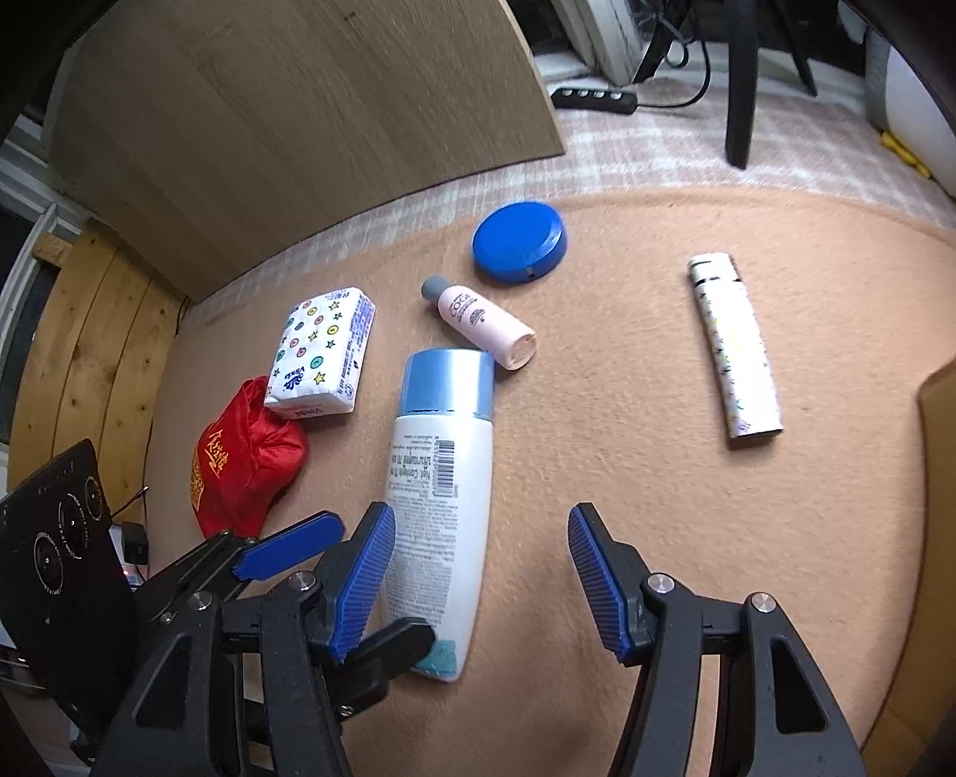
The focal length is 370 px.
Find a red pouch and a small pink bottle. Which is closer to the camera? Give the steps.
Red pouch: at (250, 452), depth ≈ 18.3 cm
Small pink bottle: at (476, 317), depth ≈ 16.2 cm
Compare the depths: 16.2 < 18.3
Closer to the camera: small pink bottle
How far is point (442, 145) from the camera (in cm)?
20.5
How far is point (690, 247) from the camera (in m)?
0.144
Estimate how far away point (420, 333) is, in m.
0.200
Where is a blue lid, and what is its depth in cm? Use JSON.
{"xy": [519, 244], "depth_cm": 17.2}
